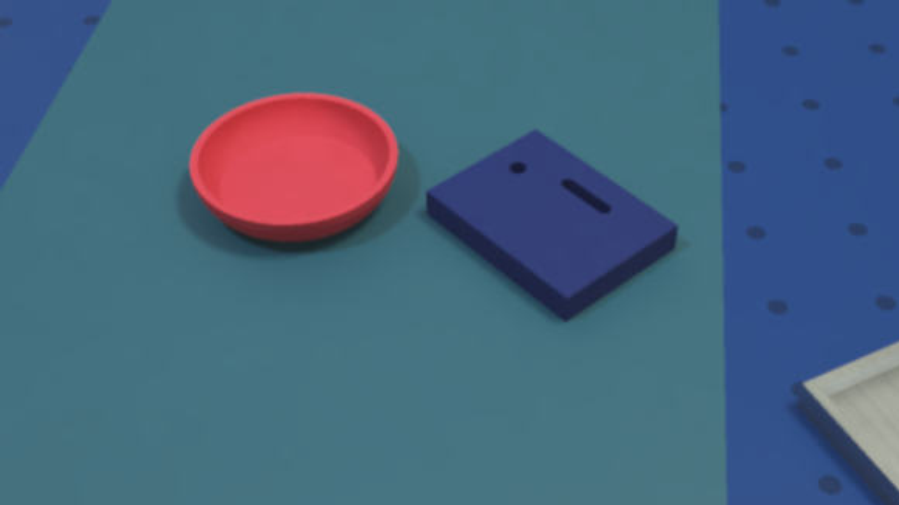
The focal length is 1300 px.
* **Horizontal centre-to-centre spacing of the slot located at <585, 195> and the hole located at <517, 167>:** 1.3 inches
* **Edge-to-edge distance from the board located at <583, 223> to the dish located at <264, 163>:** 0.6 inches
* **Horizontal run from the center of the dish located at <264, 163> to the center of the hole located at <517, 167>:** 3.7 inches
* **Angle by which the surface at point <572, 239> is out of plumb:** 90 degrees
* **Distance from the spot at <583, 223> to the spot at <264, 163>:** 5.7 inches
